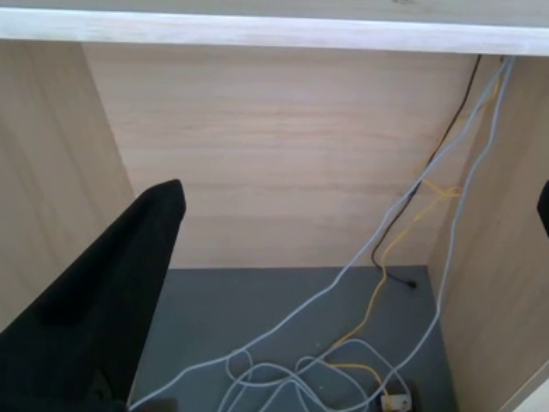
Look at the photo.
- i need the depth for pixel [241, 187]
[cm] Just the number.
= 108.3
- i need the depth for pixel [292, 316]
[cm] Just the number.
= 121.2
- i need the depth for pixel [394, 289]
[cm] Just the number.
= 123.7
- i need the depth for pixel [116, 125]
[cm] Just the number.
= 97.2
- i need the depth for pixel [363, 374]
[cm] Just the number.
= 110.4
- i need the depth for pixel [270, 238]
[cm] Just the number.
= 121.7
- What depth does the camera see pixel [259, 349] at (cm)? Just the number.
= 116.6
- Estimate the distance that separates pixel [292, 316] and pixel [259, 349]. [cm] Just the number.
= 11.8
